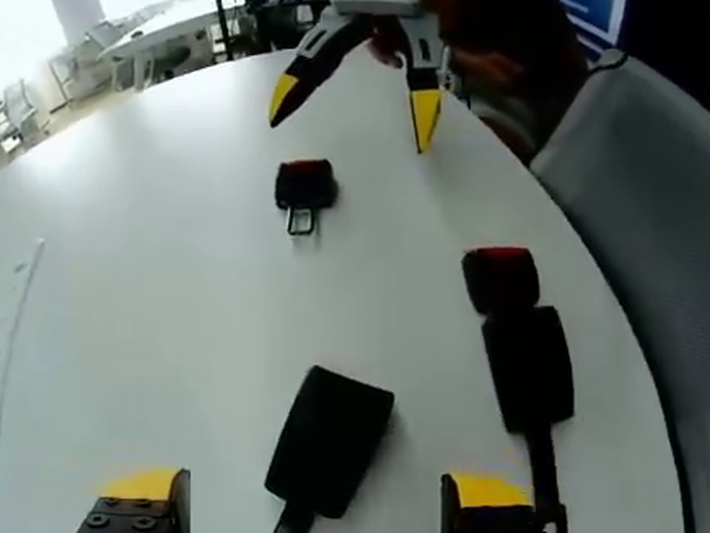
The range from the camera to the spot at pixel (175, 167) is 350 mm.
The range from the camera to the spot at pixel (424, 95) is 233 mm.
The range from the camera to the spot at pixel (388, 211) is 290 mm.
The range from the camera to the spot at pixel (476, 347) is 215 mm.
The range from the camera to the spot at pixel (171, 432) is 179 mm.
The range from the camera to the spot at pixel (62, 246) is 287 mm.
